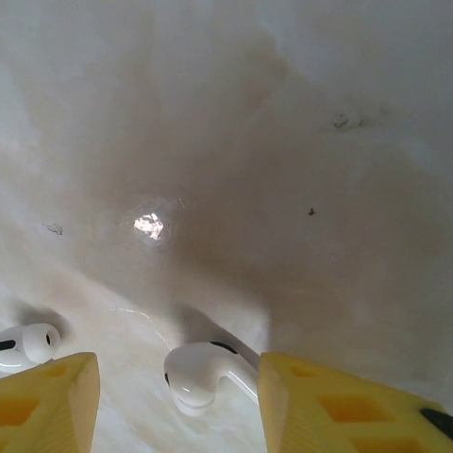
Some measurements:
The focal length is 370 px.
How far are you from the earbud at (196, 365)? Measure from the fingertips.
Around 0.005 meters, I'd say.
